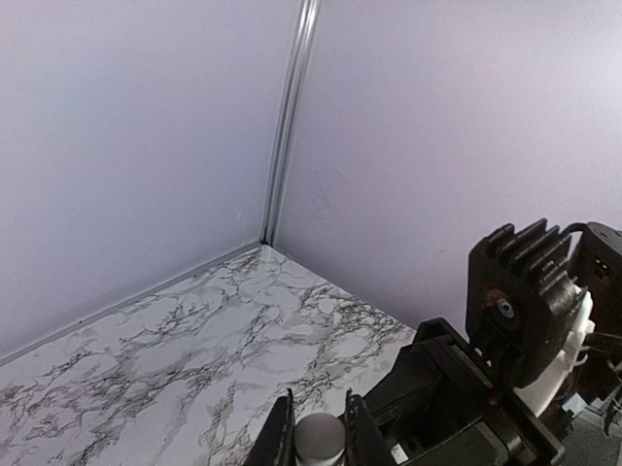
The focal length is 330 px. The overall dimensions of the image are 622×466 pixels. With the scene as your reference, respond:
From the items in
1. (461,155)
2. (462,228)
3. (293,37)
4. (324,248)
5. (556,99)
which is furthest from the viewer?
(324,248)

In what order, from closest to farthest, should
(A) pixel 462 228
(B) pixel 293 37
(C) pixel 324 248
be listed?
(A) pixel 462 228, (B) pixel 293 37, (C) pixel 324 248

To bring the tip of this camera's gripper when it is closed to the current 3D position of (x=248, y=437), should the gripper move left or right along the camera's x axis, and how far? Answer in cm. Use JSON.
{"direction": "left", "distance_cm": 10.0}

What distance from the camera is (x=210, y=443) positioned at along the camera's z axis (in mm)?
385

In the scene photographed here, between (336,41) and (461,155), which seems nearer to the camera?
(461,155)

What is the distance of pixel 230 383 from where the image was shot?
0.483 m

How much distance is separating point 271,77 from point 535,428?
76.1cm

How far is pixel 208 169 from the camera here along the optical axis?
66.1 centimetres

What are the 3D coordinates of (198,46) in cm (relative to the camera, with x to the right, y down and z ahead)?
(-21.4, -35.1, 49.9)

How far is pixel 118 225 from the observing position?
0.527 metres

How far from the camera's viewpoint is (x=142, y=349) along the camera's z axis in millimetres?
492

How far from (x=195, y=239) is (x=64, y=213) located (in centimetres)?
31.9

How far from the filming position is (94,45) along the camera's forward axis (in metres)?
0.351

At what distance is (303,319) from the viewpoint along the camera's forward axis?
65.5 centimetres

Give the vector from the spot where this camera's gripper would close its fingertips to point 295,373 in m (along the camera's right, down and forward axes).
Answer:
(-0.037, 0.176, 0.438)

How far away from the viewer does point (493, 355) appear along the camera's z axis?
0.104 m

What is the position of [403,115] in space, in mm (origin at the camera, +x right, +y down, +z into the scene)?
(177, -254, 622)

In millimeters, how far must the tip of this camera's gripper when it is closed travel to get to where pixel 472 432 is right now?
64

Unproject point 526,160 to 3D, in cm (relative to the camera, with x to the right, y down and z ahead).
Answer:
(38.4, -14.5, 50.8)

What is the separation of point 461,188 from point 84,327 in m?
0.771

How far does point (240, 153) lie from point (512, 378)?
710 millimetres

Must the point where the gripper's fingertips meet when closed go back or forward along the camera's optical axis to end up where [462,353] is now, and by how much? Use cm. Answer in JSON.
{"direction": "forward", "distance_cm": 4.8}

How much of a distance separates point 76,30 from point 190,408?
1.920 ft

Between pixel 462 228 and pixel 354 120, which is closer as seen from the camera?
pixel 462 228

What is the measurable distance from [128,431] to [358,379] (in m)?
0.388

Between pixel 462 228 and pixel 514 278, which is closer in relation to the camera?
pixel 514 278

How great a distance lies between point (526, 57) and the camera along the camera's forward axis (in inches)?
17.48
